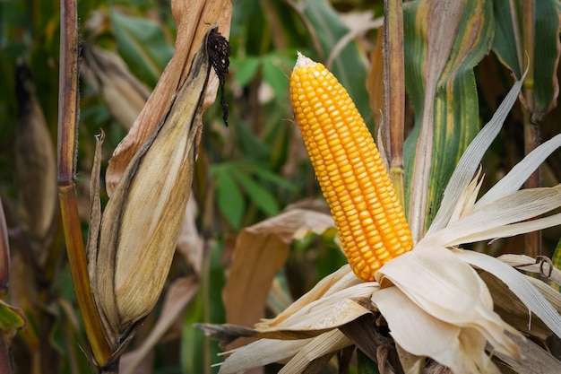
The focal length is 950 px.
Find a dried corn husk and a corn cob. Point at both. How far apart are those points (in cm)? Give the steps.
Dried corn husk: at (146, 213), depth ~ 73.4 cm
Corn cob: at (348, 170), depth ~ 73.6 cm
Difference in the image plane ~ 16.0 cm
Depth difference = 73.6 - 73.4 = 0.2 cm
Total distance = sqrt(difference in the image plane**2 + depth difference**2) = sqrt(16.0**2 + 0.2**2) = 16.0 cm
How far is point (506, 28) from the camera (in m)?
0.93
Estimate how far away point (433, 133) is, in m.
0.86
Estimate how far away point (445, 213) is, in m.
0.78
